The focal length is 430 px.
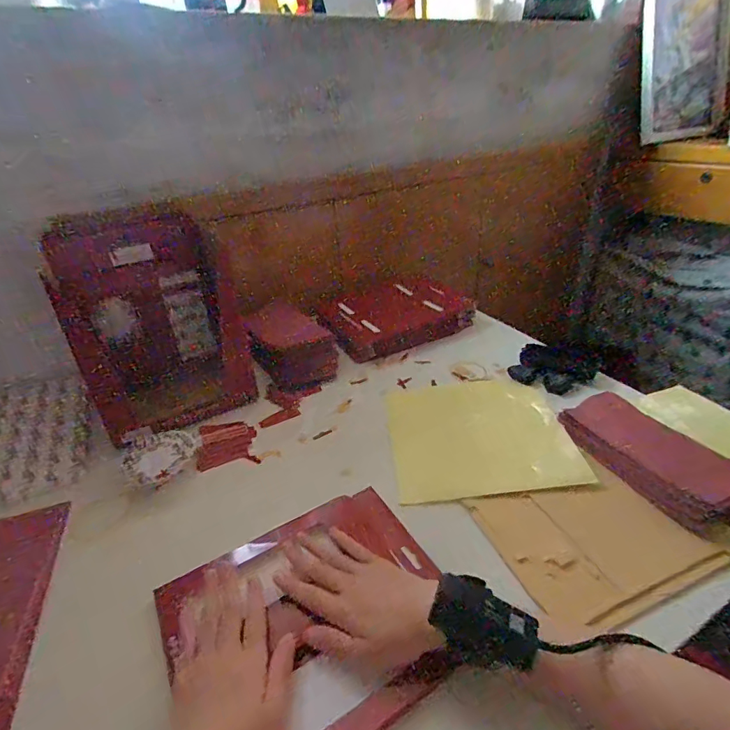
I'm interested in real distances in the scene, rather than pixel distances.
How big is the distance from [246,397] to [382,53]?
27.41 inches

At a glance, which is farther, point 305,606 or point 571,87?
point 571,87

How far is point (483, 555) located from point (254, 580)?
222 mm

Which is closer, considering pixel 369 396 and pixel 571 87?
pixel 369 396

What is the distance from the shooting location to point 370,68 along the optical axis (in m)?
0.817

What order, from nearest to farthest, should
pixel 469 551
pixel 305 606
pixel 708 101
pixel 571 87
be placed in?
pixel 305 606 → pixel 469 551 → pixel 571 87 → pixel 708 101

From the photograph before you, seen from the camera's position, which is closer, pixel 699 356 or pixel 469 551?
pixel 469 551

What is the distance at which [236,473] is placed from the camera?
52.3 centimetres

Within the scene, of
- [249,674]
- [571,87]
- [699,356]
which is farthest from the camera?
[699,356]

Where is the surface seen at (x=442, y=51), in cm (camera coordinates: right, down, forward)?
(15.7, -63.6, 86.6)

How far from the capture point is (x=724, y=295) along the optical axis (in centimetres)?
119.1

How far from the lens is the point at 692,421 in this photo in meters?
0.618

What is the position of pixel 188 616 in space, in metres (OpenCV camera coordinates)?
(-0.153, 0.217, 0.368)

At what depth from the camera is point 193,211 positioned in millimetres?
669

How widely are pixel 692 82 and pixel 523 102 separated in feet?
1.912

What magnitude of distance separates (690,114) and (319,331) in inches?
52.15

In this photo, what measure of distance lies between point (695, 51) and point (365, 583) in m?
1.648

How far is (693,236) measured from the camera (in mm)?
1139

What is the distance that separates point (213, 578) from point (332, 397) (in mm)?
308

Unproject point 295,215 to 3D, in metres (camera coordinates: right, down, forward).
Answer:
(-0.126, -0.272, 0.775)

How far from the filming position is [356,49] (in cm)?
78.1

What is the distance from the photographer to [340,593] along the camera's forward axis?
1.237ft

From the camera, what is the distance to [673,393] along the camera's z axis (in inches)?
25.89
